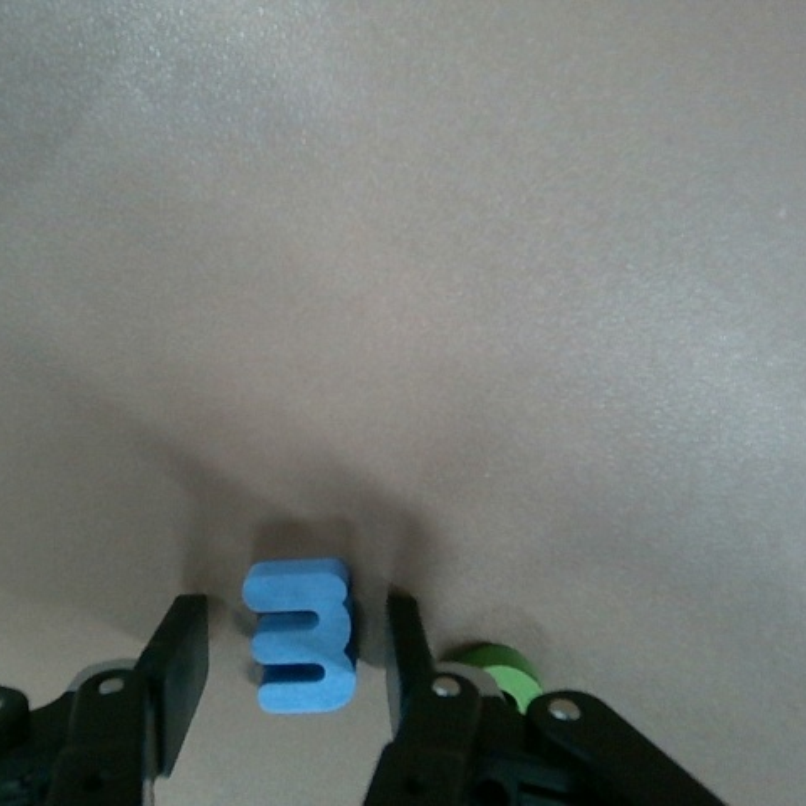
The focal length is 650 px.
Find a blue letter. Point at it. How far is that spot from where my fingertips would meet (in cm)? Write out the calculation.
Where the fingertips would meet: at (293, 656), depth ≈ 16.4 cm
Blue letter: at (296, 635), depth ≈ 14.8 cm
Ahead = object depth − fingertip depth = 14.8 − 16.4 = -1.6 cm
Right of the fingertips ≈ 0.2 cm
Down from the fingertips ≈ -1.1 cm
Straight-line distance = √(ahead² + right² + down²) = √((-1.6)² + 0.2² + (-1.1)²) = 2.0 cm
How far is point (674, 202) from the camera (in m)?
0.13
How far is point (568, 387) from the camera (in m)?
0.14
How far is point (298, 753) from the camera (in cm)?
16.5
